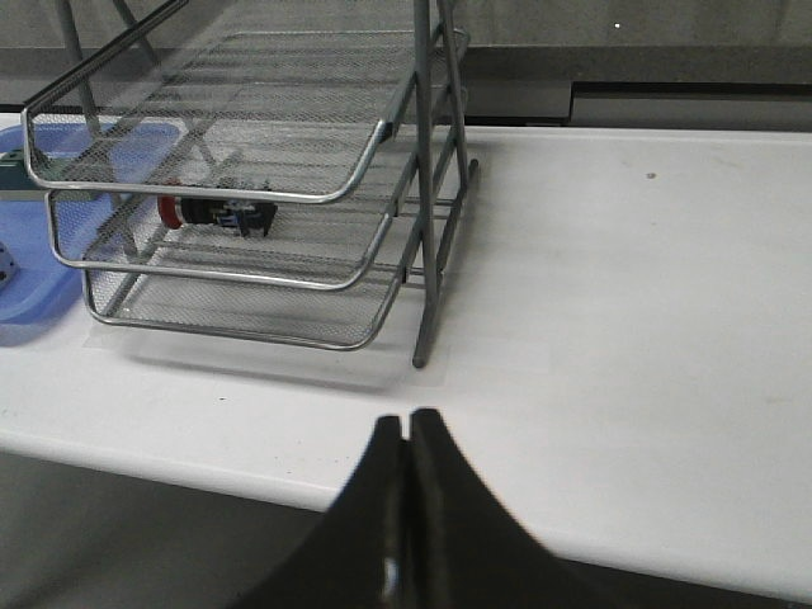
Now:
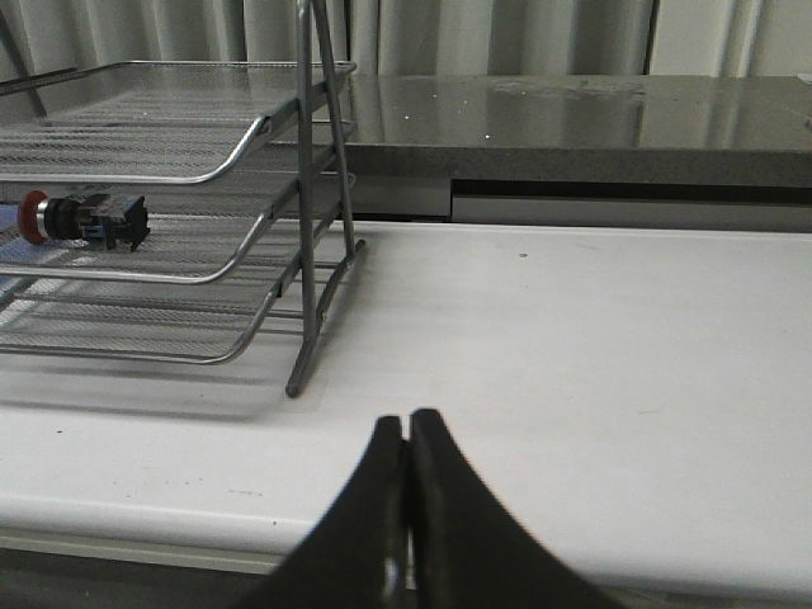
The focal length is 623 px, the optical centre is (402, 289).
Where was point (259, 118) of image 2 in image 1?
[379, 120]
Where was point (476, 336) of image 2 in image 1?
[597, 293]
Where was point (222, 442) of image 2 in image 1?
[361, 417]
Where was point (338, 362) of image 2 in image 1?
[458, 324]
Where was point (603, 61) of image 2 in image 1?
out of view
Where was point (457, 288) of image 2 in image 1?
[577, 226]
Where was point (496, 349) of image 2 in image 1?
[618, 311]
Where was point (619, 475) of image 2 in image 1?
[739, 476]
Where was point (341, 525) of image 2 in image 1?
on the gripper
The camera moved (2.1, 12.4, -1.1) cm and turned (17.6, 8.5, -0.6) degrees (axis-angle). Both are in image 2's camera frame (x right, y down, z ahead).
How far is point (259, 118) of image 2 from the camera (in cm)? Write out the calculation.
In image 1: (379, 120)
Lens distortion: small
Without the rotation = (379, 120) rotated by (-17.6, -8.5, 0.6) degrees = (288, 314)
Shift in y = 314 - 118 = 196 px
Pixels from centre = 314 - 289 = 25 px
Depth = (focal length × move down - pixels from centre × move ahead) / shift = (623 × 12.4 - 25 × (-1.1)) / 196 = (7725.2 - (-27.5)) / 196 = 7752.7 / 196 = 39.6 cm
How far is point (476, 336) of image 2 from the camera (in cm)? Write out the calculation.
In image 1: (597, 293)
Lens distortion: small
Without the rotation = (597, 293) rotated by (-17.6, -8.5, 0.6) degrees = (505, 489)
Shift in y = 489 - 336 = 153 px
Pixels from centre = 489 - 289 = 200 px
Depth = (focal length × move down - pixels from centre × move ahead) / shift = (623 × 12.4 - 200 × (-1.1)) / 153 = (7725.2 - (-220)) / 153 = 7945.2 / 153 = 51.9 cm
